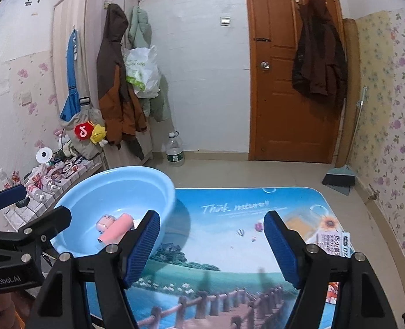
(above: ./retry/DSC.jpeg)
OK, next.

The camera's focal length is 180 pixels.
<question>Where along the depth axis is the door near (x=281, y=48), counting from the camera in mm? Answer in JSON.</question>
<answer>{"answer_mm": 1140}</answer>
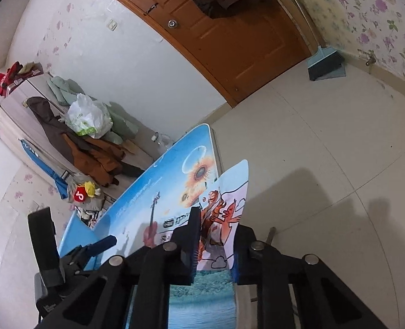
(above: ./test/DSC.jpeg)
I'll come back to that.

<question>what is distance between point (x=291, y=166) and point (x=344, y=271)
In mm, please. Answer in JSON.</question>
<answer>{"answer_mm": 546}</answer>
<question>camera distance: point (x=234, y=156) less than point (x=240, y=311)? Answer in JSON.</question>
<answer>{"answer": false}</answer>
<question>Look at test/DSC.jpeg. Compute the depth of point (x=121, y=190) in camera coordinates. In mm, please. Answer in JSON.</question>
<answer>{"answer_mm": 1357}</answer>
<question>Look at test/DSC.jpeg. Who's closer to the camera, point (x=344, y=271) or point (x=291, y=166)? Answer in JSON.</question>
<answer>{"answer": "point (x=344, y=271)"}</answer>
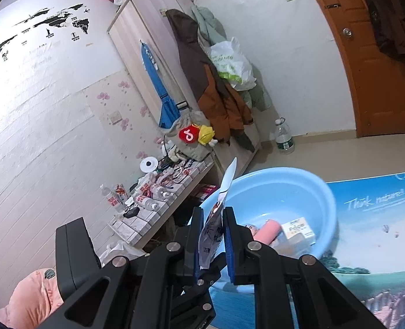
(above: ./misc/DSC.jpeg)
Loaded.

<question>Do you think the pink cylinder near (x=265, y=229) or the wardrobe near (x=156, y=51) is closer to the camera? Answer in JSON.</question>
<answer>{"answer": "pink cylinder"}</answer>
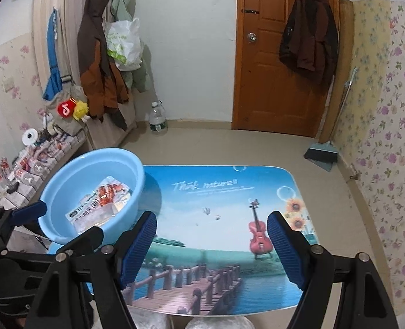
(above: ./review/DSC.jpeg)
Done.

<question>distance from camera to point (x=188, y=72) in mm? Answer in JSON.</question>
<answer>{"answer_mm": 1417}</answer>
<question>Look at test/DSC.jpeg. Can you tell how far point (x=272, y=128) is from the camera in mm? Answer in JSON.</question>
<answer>{"answer_mm": 1027}</answer>
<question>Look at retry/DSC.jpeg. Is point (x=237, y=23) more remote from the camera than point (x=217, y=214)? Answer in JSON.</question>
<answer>{"answer": true}</answer>
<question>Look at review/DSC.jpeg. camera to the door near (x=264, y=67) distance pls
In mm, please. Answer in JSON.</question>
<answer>{"answer_mm": 1278}</answer>
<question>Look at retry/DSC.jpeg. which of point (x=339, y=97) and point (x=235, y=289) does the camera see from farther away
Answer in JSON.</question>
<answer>{"answer": "point (x=339, y=97)"}</answer>
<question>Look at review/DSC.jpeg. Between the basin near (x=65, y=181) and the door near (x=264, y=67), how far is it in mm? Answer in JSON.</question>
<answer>{"answer_mm": 1532}</answer>
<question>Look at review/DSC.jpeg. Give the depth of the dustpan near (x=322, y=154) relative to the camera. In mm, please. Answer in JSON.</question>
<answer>{"answer_mm": 1249}</answer>
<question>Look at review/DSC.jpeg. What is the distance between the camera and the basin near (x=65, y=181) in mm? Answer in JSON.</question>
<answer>{"answer_mm": 341}</answer>
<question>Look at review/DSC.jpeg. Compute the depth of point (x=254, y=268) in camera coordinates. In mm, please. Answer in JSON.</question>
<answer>{"answer_mm": 262}</answer>
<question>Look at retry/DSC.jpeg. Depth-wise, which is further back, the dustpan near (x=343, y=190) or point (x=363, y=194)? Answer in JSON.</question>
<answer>{"answer": "dustpan near (x=343, y=190)"}</answer>
